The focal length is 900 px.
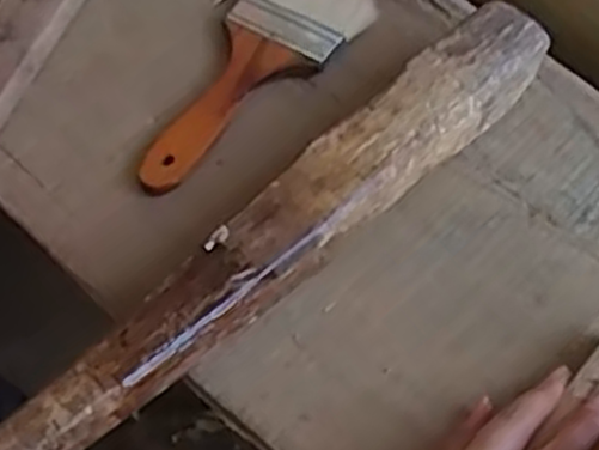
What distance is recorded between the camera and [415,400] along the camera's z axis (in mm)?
456

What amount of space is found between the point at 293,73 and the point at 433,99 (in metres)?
0.103

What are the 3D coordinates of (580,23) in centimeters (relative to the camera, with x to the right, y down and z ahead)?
(23.1, -16.6, 73.4)

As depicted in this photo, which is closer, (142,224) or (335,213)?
(335,213)

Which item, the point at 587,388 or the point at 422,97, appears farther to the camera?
the point at 422,97

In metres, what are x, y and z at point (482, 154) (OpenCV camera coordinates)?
(0.108, -0.041, 0.529)

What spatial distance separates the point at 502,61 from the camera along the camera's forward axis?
1.619ft

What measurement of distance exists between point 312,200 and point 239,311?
67 millimetres

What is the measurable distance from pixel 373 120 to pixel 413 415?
157mm

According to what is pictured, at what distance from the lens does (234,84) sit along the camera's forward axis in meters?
0.544

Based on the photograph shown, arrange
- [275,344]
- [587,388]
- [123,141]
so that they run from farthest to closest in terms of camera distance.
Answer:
[123,141] > [275,344] > [587,388]

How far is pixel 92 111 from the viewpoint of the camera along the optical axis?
1.806ft

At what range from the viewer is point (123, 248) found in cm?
51.3

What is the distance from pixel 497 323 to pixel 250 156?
175 mm

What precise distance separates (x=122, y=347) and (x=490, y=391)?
0.604 ft

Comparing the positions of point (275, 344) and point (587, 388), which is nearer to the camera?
point (587, 388)

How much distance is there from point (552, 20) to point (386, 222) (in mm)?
340

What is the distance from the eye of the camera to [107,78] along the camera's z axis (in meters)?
0.566

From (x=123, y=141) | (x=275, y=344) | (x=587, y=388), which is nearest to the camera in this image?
(x=587, y=388)

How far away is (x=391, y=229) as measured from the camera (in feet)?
1.648

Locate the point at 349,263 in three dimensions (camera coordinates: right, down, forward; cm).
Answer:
(2.8, 2.1, 49.4)

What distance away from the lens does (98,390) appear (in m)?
0.426

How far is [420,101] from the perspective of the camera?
487 millimetres
